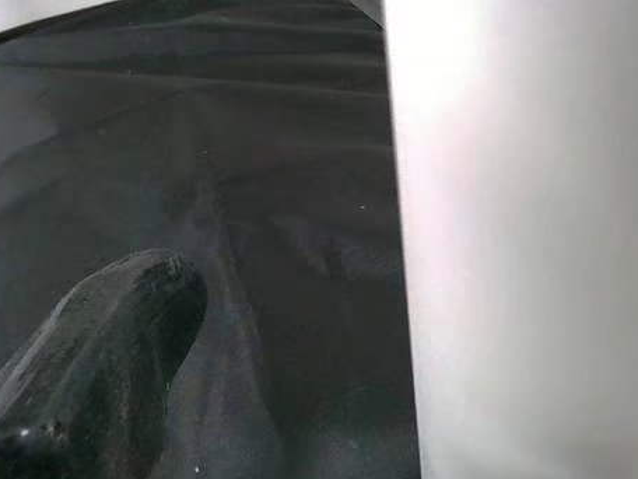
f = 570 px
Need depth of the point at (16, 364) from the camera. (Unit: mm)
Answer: From the lens, the point at (16, 364) is about 66 mm away.
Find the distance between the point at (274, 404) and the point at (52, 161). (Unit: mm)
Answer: The distance from the point at (274, 404) to the point at (52, 161) is 190 mm.
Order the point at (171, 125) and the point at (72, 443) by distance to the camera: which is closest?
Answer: Out of the point at (171, 125) and the point at (72, 443), closest to the camera is the point at (72, 443).
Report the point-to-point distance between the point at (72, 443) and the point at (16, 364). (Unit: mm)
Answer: The segment joining the point at (72, 443) and the point at (16, 364) has a length of 13 mm.
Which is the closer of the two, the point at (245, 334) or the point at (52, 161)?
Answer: The point at (245, 334) and the point at (52, 161) differ in depth, and the closer of them is the point at (245, 334).
